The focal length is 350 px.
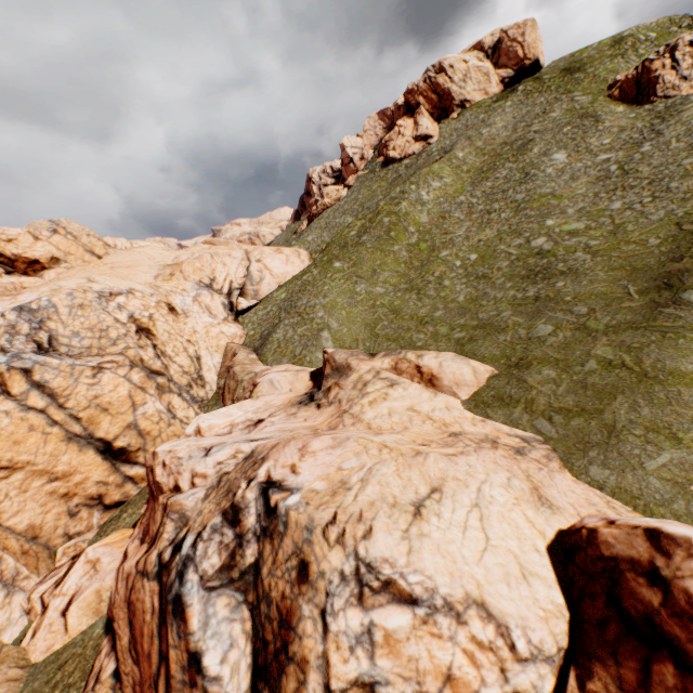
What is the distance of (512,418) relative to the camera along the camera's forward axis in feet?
53.6

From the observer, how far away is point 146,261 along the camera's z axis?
1588 inches

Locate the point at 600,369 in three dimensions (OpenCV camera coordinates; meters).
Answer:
(11.81, 1.08, 16.11)

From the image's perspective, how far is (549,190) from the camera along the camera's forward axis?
35.8m

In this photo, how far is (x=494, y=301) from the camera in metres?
26.5

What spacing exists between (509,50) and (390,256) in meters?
60.4

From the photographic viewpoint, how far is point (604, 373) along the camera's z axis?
15.8 m

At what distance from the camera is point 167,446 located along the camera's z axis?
15.7m

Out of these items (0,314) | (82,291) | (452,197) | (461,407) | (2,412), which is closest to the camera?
(461,407)

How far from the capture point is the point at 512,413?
16.6 meters

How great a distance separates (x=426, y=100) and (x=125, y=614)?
286 feet

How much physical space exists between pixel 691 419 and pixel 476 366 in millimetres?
9039

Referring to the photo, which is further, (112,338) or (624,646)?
(112,338)

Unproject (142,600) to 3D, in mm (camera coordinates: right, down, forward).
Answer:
(-7046, 8765, 11961)

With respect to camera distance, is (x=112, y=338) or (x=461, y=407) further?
(x=112, y=338)

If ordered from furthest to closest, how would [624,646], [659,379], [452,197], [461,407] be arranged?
1. [452,197]
2. [461,407]
3. [659,379]
4. [624,646]

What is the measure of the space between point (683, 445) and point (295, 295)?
106 feet

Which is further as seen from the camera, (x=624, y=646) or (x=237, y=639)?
(x=237, y=639)

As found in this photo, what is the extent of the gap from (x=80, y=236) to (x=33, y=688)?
47.7 m

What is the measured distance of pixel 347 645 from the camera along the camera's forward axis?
7633 millimetres

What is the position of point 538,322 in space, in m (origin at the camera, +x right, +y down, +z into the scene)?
(12.04, -1.53, 21.70)

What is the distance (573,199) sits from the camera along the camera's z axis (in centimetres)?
3259

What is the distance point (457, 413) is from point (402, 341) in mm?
10437
